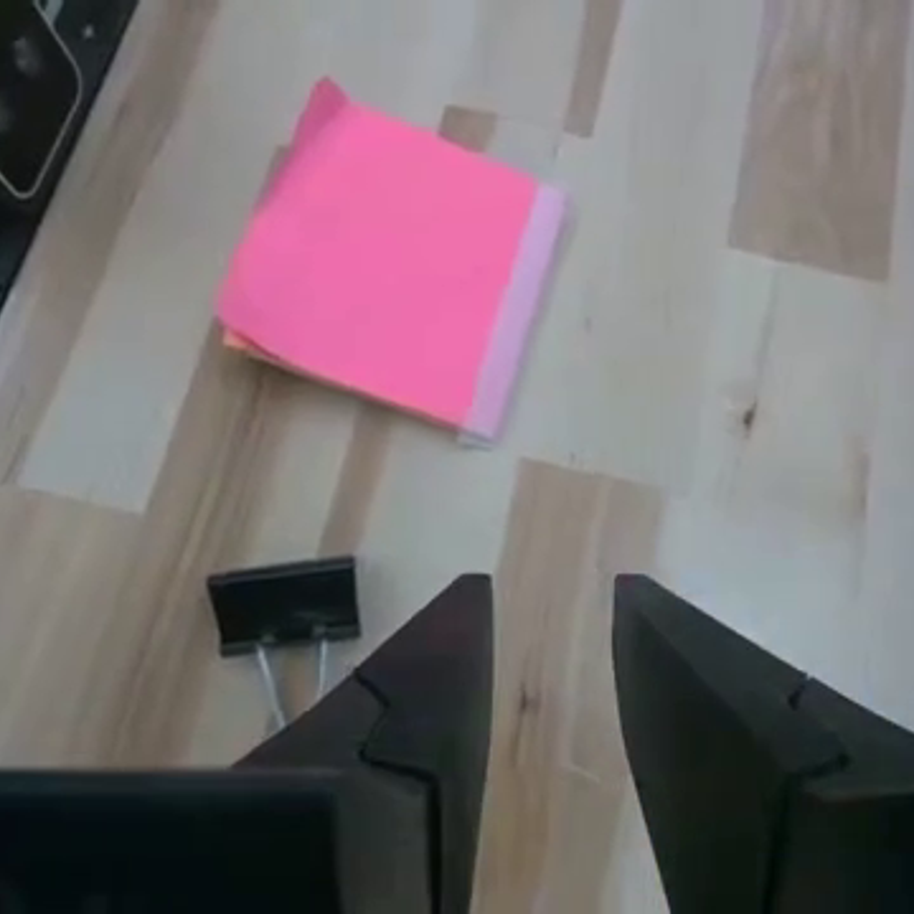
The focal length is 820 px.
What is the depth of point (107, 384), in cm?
21.1
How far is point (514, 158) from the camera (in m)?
0.237
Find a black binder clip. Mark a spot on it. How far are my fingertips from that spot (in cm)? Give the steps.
Where the fingertips would meet: pixel (555, 603), depth: about 10.9 cm
Black binder clip: pixel (288, 608), depth: about 18.9 cm
Forward = object depth - fingertip depth = 18.9 - 10.9 = 8.0 cm
Right of the fingertips: about -5.4 cm
Down from the fingertips: about 1.5 cm
Total distance = sqrt(forward^2 + right^2 + down^2) = sqrt(8.0^2 + (-5.4)^2 + 1.5^2) = 9.8 cm
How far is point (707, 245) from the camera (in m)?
0.232
